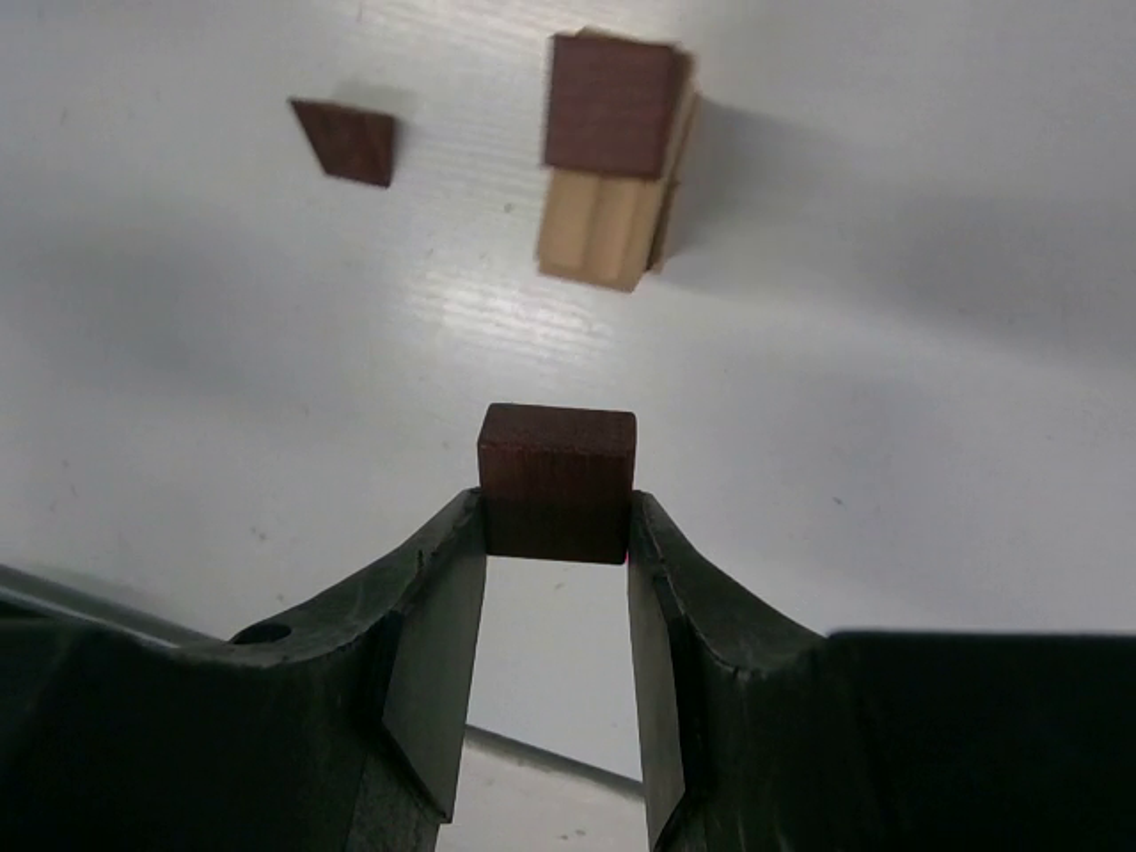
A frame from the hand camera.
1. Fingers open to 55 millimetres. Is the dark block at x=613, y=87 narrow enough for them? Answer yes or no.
Yes.
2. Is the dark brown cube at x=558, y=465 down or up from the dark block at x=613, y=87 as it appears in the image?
Down.
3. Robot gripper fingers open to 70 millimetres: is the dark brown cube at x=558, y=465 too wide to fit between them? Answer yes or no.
No.
